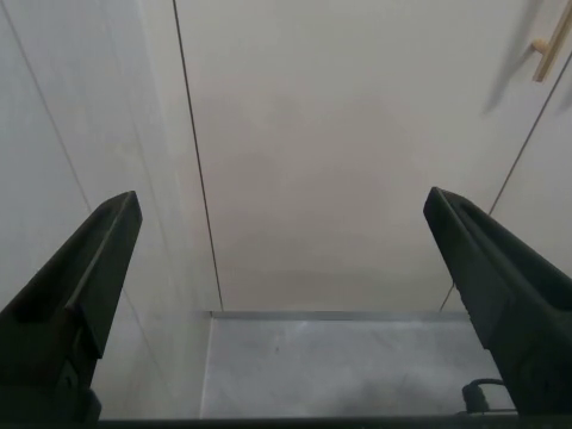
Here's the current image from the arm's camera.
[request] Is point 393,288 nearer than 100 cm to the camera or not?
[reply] yes
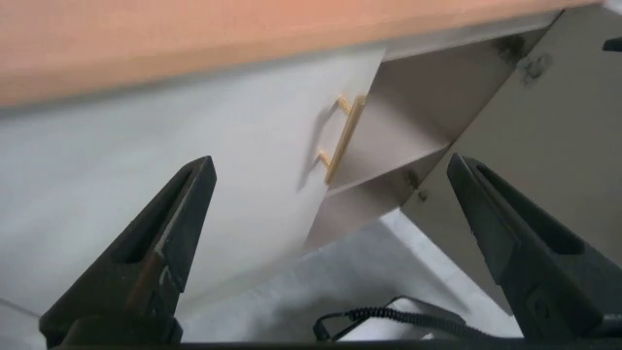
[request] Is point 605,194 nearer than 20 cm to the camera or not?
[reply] no
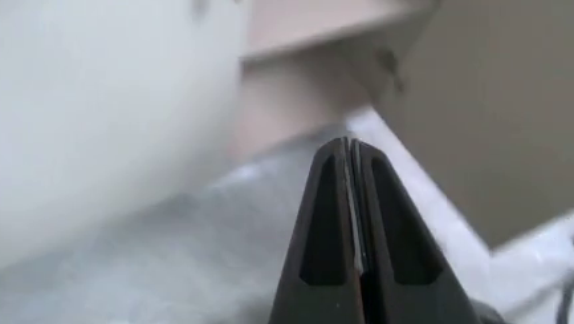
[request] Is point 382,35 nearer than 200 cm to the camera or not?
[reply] yes
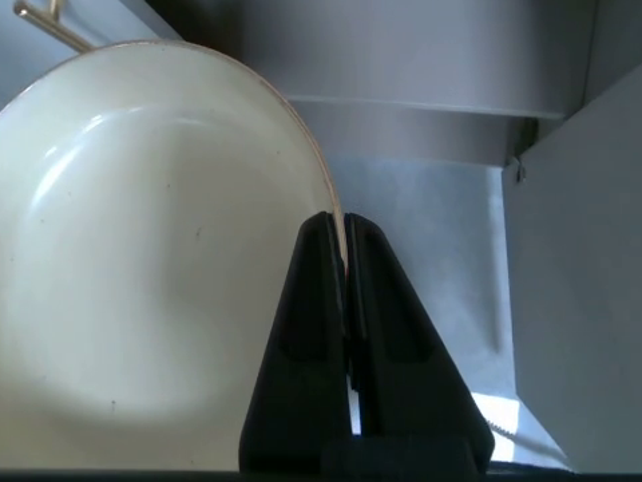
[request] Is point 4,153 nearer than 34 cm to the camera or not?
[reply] yes
